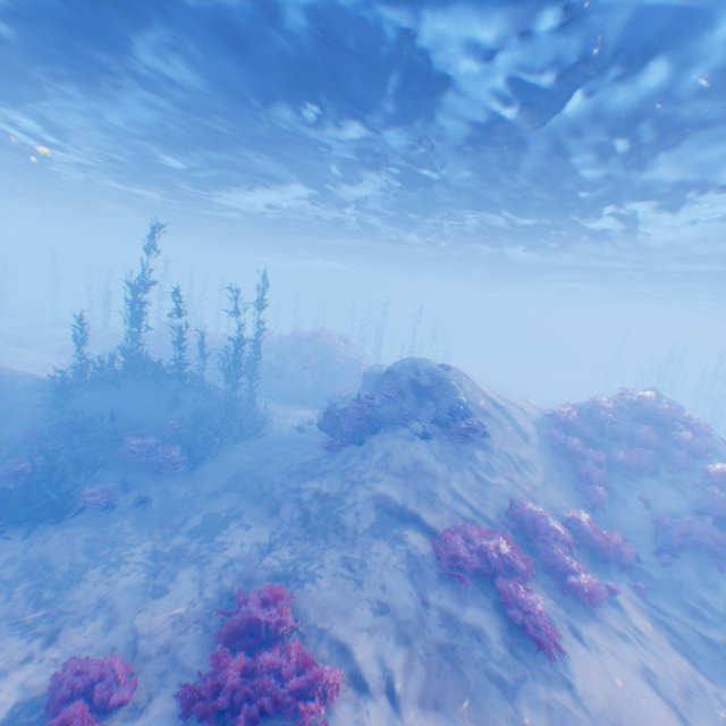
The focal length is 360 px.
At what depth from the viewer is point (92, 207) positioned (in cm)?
3528

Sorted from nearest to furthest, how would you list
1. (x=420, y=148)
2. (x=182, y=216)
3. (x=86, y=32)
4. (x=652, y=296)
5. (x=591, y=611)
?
(x=591, y=611) < (x=86, y=32) < (x=420, y=148) < (x=182, y=216) < (x=652, y=296)

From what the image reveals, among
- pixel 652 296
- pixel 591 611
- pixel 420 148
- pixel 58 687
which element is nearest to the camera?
pixel 58 687

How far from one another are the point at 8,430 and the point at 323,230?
24657 mm

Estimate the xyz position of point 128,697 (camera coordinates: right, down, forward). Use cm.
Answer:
(-407, 580, 630)

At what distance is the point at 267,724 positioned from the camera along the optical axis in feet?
18.5

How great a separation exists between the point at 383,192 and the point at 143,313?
13130 mm

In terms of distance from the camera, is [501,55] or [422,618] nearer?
[422,618]

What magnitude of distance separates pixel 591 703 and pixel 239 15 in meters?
16.3

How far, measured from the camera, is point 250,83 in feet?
36.4

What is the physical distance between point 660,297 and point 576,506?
42.0 meters

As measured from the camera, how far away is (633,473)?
44.9 feet

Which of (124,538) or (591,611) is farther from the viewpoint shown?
(124,538)

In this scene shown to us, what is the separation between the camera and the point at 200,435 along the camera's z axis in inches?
612

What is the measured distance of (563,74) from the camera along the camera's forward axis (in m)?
8.88

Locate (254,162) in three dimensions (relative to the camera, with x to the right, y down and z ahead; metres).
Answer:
(-5.26, -9.71, 17.61)

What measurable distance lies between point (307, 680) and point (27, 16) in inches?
660

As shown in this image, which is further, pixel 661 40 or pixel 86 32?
pixel 86 32

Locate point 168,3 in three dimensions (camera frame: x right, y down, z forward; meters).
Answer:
(-4.51, -8.31, 8.41)

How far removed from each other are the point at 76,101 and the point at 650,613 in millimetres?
25499

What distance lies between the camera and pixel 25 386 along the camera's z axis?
14.2m

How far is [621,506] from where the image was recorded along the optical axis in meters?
12.8

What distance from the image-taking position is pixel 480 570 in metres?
8.64
